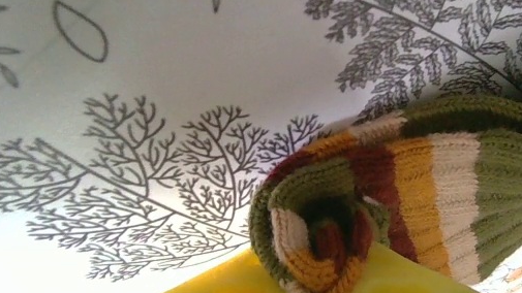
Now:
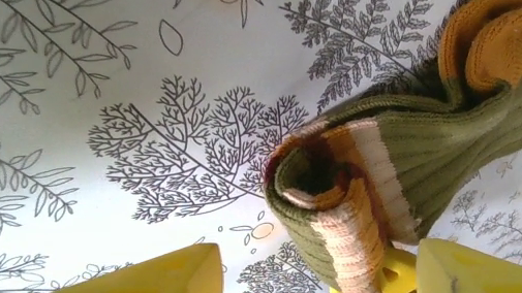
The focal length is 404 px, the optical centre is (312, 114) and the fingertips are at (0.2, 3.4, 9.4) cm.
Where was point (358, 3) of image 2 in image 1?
out of view
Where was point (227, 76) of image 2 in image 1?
[199, 92]
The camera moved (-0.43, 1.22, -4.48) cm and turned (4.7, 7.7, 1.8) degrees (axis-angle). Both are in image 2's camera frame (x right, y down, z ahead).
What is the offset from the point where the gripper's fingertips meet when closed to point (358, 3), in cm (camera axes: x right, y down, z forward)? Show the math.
In image 1: out of view, so can't triangulate
Depth by eye ≈ 11.2 cm
Right of the camera = (x − centre x) × depth ÷ focal length = (358 − 312) × 11.2 ÷ 404 = 1.3 cm
Down from the camera = (y − centre y) × depth ÷ focal length = (3 − 114) × 11.2 ÷ 404 = -3.1 cm
Offset = (right, down, depth) − fingertips = (1.3, -3.1, 11.2) − (0.2, 3.4, 9.4) = (1.1, -6.5, 1.8) cm
Is that point where the fingertips would close? no
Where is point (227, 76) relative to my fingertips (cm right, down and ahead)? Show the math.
In image 1: (199, 92)
Lens distortion: small
Corrected for the turn = (199, 92) rotated by (-4.7, -7.7, -1.8) degrees = (138, 130)
Parallax in x = 138 − 227 = -89 px
Pixels from centre = 138 − 312 = -174 px
Depth = (focal length × move right − pixels from centre × move ahead) ÷ parallax = (404 × (-0.43) − (-174) × (-4.48)) ÷ (-89) = (-173.72 − 779.52) ÷ (-89) = -953.24 ÷ (-89) = 10.7 cm
Right of the camera = (x − centre x) × depth ÷ focal length = (227 − 312) × 10.7 ÷ 404 = -2.3 cm
Down from the camera = (y − centre y) × depth ÷ focal length = (76 − 114) × 10.7 ÷ 404 = -1.0 cm
Offset = (right, down, depth) − fingertips = (-2.3, -1.0, 10.7) − (0.2, 3.4, 9.4) = (-2.5, -4.4, 1.3) cm
Is that point where the fingertips would close? no
